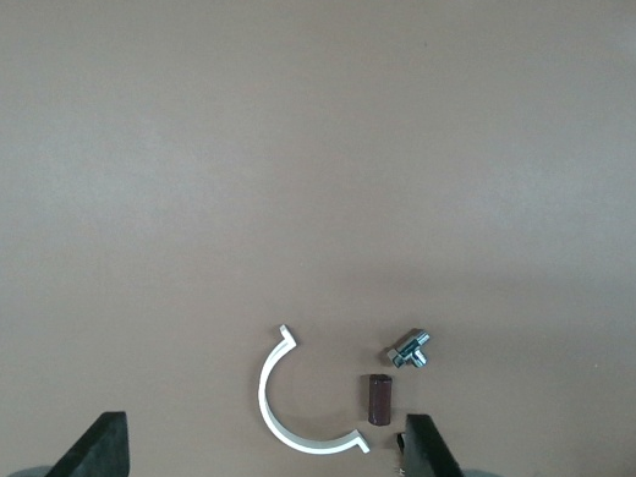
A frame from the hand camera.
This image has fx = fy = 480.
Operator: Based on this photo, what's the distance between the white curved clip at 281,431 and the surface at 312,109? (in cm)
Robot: Approx. 41.5 cm.
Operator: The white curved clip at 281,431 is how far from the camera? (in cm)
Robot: Approx. 60.3 cm.
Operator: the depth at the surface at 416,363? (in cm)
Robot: Approx. 61.5 cm.
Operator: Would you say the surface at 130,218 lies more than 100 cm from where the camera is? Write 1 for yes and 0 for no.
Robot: 0
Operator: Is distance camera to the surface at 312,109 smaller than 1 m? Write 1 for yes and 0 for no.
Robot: 1
